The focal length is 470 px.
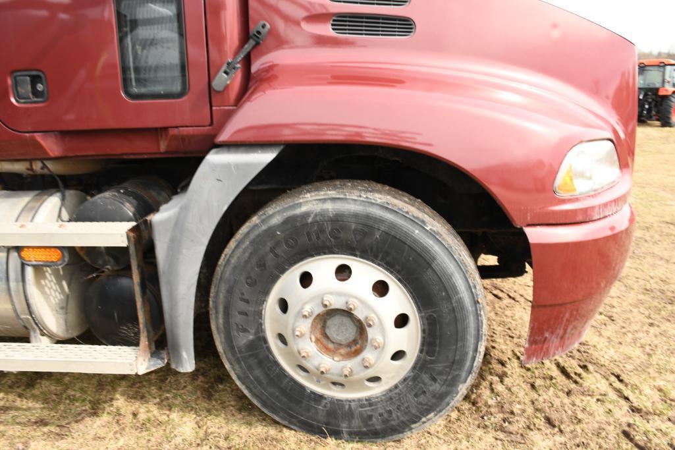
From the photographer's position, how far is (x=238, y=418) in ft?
7.32

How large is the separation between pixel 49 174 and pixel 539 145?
235 centimetres

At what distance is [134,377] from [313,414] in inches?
43.2

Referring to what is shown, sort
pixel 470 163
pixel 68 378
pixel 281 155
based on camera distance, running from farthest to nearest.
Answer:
pixel 68 378 > pixel 281 155 > pixel 470 163

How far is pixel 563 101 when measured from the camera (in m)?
1.92

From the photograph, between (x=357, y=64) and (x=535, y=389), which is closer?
(x=357, y=64)

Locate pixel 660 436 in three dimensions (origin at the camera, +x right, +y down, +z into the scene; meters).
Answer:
(1.44, 0.94, 2.09)

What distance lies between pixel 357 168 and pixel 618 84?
121 cm

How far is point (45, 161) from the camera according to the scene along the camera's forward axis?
7.54 ft

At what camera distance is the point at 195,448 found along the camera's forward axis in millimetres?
2059

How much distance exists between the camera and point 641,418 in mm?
2201

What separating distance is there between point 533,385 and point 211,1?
239cm

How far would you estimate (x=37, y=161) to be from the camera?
2311 mm

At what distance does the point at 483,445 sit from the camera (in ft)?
6.77

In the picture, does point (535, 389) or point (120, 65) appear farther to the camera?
point (535, 389)

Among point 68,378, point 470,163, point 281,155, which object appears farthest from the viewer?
point 68,378

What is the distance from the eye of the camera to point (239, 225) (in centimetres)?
235

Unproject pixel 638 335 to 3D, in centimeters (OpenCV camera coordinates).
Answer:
(185, 68, 290)

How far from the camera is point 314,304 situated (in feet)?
6.29

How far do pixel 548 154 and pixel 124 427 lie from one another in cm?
219

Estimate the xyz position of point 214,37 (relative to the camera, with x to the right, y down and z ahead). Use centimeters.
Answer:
(-51, -78, 197)

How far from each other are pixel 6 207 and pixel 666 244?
17.4 feet
